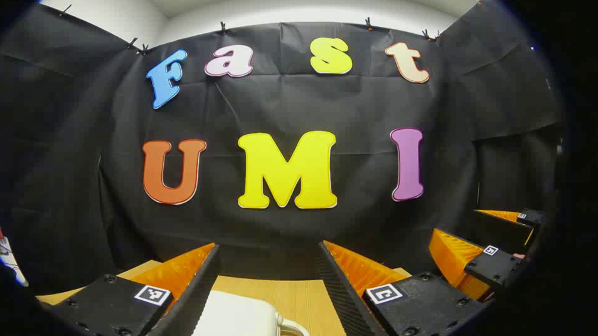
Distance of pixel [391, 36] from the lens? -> 27.0 inches.
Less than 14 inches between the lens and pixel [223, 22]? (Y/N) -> N
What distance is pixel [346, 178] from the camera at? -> Estimated at 24.8 inches.
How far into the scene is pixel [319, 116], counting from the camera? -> Approximately 25.7 inches.
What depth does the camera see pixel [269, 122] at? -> The camera is 25.7 inches from pixel [269, 122].
